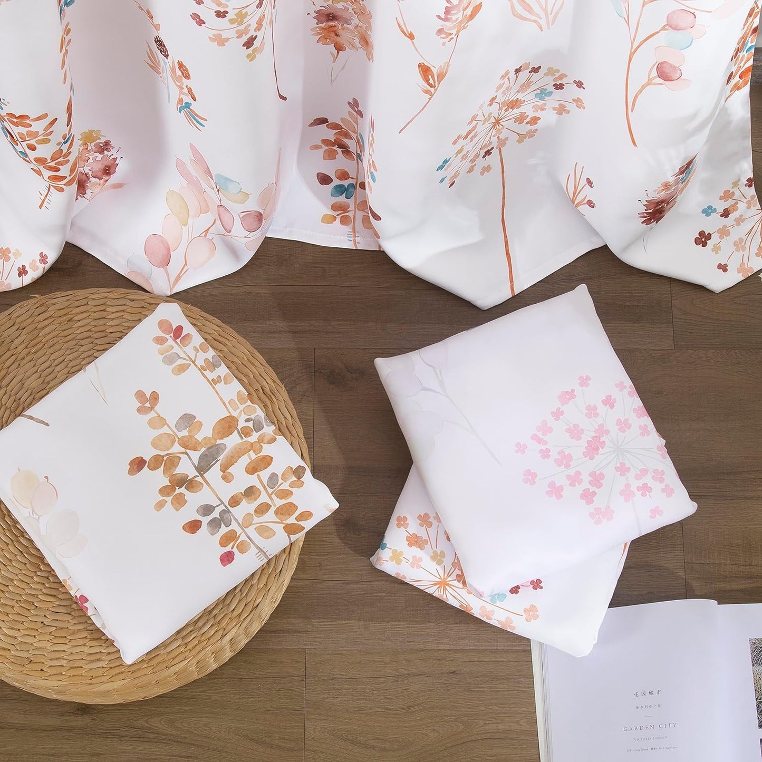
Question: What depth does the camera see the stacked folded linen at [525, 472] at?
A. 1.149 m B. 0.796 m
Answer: A.

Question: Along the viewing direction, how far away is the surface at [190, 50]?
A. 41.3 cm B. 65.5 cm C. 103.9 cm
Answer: C.

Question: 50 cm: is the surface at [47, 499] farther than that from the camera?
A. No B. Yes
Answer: B.

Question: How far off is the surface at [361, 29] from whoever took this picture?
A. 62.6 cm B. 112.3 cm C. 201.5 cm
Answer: B.

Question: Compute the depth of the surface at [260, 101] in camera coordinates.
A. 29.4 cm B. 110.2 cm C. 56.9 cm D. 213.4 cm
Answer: B.

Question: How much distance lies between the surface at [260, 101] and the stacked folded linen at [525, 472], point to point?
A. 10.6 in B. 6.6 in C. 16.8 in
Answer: C.

